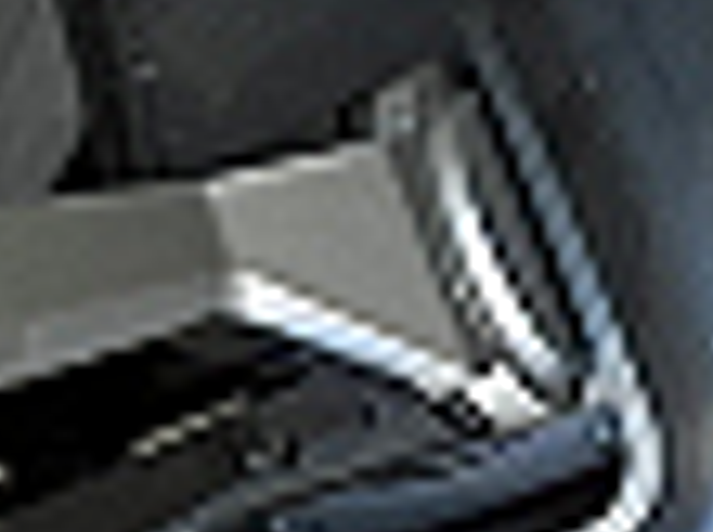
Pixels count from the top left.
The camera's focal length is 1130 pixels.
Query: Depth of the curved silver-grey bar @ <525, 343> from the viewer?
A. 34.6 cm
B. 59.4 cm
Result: A. 34.6 cm
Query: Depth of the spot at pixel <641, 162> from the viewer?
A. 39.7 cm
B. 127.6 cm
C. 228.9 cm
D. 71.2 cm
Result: A. 39.7 cm
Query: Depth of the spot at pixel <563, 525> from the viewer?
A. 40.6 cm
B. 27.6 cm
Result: A. 40.6 cm
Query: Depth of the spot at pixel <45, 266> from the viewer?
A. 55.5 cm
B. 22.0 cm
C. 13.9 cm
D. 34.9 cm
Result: B. 22.0 cm
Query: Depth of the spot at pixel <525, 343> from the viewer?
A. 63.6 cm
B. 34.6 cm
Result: B. 34.6 cm
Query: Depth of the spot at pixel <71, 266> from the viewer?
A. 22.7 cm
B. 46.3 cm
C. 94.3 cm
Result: A. 22.7 cm
